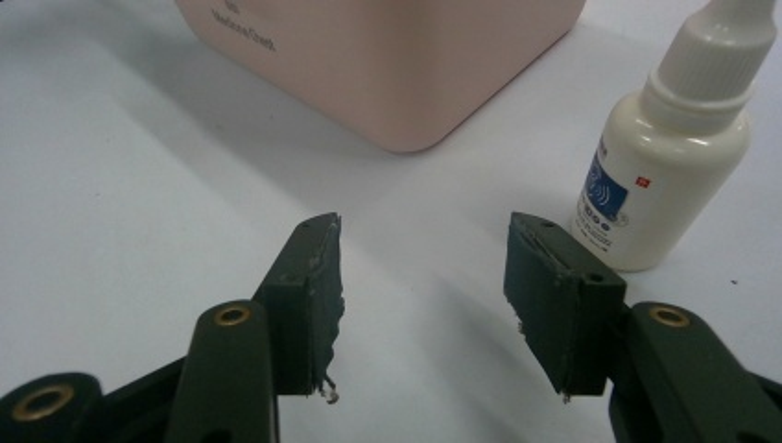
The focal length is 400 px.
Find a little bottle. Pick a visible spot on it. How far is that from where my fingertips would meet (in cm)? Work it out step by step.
Where the fingertips would meet: pixel (421, 244), depth ≈ 11.2 cm
Little bottle: pixel (675, 155), depth ≈ 9.2 cm
Forward = object depth − fingertip depth = 9.2 − 11.2 = -2.0 cm
Right of the fingertips ≈ 5.7 cm
Down from the fingertips ≈ -2.2 cm
Distance = √(forward² + right² + down²) = √((-2.0)² + 5.7² + (-2.2)²) = 6.4 cm
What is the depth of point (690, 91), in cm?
8.4
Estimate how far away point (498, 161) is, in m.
0.17
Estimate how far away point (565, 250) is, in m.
0.08
